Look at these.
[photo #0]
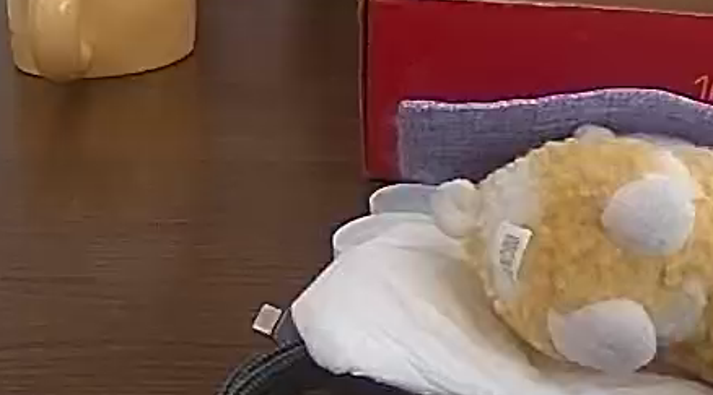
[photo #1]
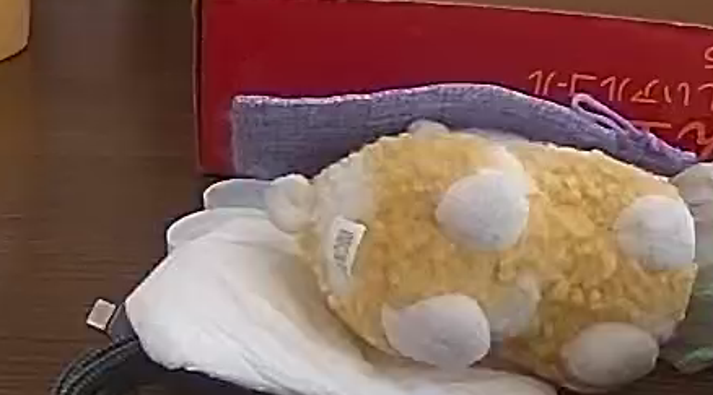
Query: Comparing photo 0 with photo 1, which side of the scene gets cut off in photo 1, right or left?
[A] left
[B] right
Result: [A]
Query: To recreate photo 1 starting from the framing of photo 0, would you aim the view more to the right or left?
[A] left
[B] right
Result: [B]
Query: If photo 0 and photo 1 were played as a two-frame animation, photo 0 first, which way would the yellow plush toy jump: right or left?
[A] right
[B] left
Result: [B]
